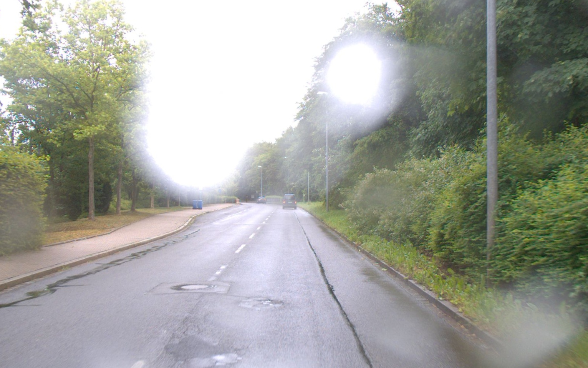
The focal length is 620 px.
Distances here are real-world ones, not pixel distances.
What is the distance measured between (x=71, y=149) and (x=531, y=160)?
25.5 m

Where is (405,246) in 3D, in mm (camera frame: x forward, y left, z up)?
(14337, -2600, -1381)

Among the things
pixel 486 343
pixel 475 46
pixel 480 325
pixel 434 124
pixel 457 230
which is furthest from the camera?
pixel 434 124

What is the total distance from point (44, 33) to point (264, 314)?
8.34m

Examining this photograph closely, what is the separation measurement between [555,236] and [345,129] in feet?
120

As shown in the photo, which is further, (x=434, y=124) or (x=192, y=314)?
(x=434, y=124)

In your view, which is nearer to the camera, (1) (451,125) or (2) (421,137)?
(1) (451,125)

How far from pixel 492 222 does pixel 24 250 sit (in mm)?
12571

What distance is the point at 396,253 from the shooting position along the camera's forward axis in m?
14.1

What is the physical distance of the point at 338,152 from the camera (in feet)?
160

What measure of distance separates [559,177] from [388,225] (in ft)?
31.2

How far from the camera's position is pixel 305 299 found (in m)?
9.21

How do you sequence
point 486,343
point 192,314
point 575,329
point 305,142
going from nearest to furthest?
point 575,329, point 486,343, point 192,314, point 305,142

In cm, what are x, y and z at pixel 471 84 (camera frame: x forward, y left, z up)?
(1156, -331, 177)

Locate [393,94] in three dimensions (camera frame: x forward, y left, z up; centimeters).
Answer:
(3509, -563, 480)

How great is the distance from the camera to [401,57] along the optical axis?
47.4 feet

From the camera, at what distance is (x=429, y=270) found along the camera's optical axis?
1105 centimetres

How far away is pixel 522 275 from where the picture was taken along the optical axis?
25.5ft

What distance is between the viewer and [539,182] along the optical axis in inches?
314

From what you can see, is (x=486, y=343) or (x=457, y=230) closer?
(x=486, y=343)

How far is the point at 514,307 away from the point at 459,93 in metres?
6.13

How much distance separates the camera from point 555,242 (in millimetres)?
6989

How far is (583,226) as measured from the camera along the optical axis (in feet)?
20.3
